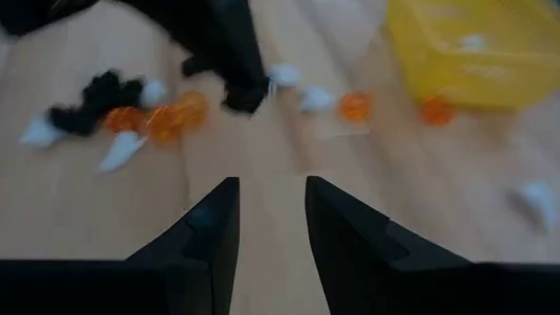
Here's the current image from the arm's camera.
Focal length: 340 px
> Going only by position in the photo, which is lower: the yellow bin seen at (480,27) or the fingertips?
In the photo, the fingertips appear lower than the yellow bin seen at (480,27).
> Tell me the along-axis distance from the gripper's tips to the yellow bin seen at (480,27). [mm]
250 millimetres in the pointing direction.
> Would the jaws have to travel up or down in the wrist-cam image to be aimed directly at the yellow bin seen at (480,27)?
That's a move up.
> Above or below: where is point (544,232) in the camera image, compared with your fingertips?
Point (544,232) appears below the fingertips in the camera image.
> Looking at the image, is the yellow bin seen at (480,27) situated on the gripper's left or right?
The yellow bin seen at (480,27)? right.
